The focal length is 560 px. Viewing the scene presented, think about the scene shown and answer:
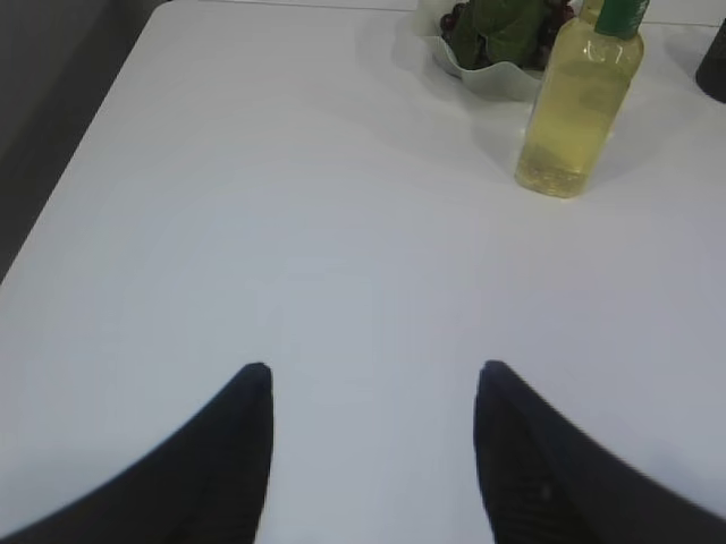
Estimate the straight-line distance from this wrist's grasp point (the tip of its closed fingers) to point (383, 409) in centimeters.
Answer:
25.8

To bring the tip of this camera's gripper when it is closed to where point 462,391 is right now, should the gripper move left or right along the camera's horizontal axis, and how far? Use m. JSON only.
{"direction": "right", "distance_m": 0.065}

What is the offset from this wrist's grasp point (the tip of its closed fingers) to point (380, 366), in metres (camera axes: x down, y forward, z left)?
(0.047, 0.266, -0.010)

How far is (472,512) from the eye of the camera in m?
0.33

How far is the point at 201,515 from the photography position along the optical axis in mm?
75

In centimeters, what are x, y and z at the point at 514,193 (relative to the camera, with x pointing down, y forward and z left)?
(-5.3, 49.3, -13.4)

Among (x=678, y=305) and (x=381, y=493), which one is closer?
(x=381, y=493)

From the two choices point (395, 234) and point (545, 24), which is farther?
point (545, 24)

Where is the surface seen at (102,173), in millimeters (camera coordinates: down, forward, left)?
(-70, 493, 228)

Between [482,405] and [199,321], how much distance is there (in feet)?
1.07

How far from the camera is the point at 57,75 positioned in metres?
0.78

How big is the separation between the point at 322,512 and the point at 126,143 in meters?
0.37

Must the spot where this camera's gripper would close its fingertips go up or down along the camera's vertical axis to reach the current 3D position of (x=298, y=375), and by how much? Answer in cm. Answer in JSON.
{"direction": "down", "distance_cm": 5.2}

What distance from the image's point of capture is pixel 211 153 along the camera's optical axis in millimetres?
514

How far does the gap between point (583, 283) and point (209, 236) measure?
29.9 cm

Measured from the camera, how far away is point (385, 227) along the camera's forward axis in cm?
46.4

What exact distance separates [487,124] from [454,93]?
0.06m

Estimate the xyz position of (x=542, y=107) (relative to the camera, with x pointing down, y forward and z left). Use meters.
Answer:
(-0.116, 0.443, -0.142)

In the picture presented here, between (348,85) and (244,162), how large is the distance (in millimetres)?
150

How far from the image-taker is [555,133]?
0.45m

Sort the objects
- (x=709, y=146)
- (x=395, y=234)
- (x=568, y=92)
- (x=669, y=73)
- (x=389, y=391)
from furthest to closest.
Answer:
(x=669, y=73) → (x=709, y=146) → (x=395, y=234) → (x=568, y=92) → (x=389, y=391)

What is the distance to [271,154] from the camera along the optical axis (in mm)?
515

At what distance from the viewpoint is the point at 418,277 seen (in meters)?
0.43

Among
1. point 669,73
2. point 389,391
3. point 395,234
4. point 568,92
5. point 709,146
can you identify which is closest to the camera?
point 389,391

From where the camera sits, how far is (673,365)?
39.4 centimetres

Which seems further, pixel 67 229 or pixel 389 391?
pixel 67 229

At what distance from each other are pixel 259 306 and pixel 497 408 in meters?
0.33
